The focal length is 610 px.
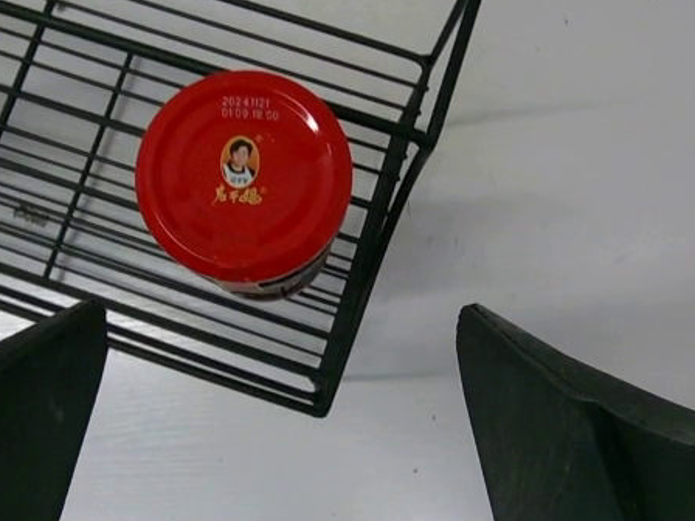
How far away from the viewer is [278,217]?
17.9 centimetres

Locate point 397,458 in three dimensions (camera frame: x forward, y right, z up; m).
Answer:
(0.447, 0.036, -0.142)

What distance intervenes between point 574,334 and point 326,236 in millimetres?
336

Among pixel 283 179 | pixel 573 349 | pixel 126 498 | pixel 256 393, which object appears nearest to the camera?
pixel 283 179

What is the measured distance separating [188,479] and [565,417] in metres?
0.40

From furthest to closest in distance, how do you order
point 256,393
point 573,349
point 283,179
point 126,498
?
1. point 573,349
2. point 126,498
3. point 256,393
4. point 283,179

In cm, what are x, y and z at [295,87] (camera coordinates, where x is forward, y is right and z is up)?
(18.5, -1.6, 5.3)

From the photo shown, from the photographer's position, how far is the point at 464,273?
18.16 inches

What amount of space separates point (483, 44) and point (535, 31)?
0.04 metres

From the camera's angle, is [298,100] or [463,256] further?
[463,256]

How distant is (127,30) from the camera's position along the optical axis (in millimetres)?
457

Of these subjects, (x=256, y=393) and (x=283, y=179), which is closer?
(x=283, y=179)

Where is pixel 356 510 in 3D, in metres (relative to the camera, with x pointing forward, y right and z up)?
(0.442, 0.006, -0.179)

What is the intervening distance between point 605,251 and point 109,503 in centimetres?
40.9

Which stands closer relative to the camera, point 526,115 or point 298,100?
point 298,100

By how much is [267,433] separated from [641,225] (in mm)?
319

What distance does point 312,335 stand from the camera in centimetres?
44.8

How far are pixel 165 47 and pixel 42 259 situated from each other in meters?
0.19

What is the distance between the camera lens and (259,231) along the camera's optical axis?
17.9cm

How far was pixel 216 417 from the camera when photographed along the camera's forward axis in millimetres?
440

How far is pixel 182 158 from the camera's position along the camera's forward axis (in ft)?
0.59

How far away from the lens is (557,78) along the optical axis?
1.568 feet

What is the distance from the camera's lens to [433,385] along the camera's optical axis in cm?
45.3
